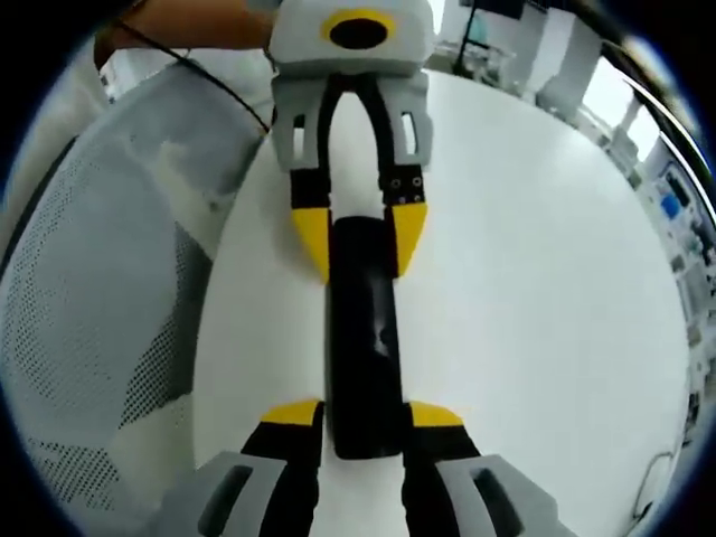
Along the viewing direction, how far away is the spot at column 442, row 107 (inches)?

11.3 in

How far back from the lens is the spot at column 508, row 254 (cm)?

16.7 cm

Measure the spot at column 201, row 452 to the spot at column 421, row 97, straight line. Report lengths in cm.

25.8 cm

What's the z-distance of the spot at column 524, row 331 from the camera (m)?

0.141 m

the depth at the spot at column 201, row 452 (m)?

0.098 m

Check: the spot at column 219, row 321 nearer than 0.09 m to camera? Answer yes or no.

no

